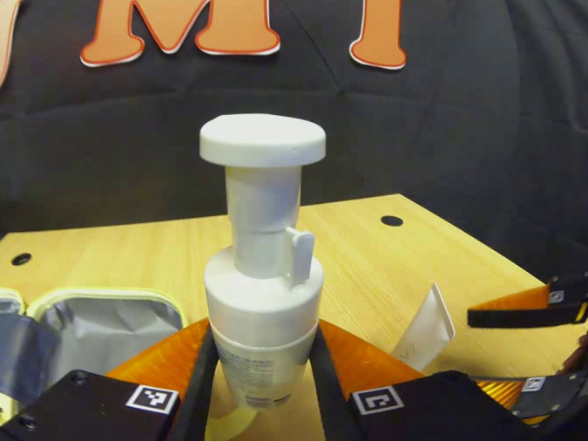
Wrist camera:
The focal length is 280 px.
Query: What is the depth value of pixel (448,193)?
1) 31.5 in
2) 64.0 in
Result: 1
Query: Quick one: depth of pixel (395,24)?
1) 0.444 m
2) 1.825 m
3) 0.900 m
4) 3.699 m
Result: 1
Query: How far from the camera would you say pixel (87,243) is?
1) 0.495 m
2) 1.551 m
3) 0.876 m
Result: 1
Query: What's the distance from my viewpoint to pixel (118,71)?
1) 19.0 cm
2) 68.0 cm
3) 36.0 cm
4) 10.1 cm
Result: 3
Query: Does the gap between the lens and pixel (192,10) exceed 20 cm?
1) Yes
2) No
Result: 1
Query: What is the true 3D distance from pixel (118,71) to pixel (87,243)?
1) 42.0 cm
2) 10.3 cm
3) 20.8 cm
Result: 1
